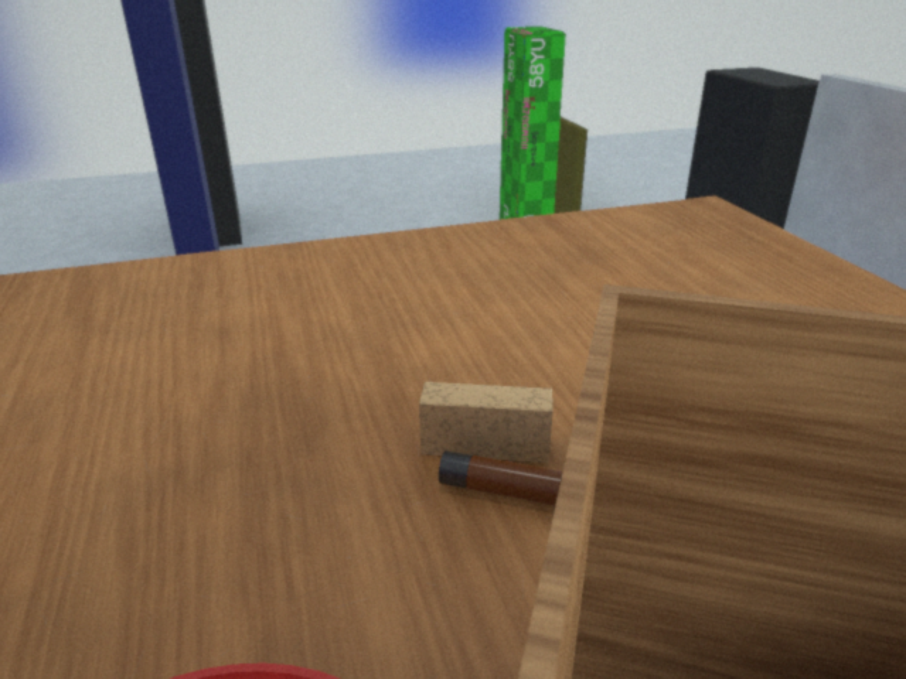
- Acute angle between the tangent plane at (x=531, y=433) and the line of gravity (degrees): 0°
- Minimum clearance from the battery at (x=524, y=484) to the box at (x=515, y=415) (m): 0.011 m
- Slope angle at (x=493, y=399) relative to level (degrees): 1°
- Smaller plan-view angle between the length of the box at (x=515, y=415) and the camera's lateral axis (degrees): 6°
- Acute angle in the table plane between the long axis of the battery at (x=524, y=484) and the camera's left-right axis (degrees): 16°
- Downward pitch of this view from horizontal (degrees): 29°
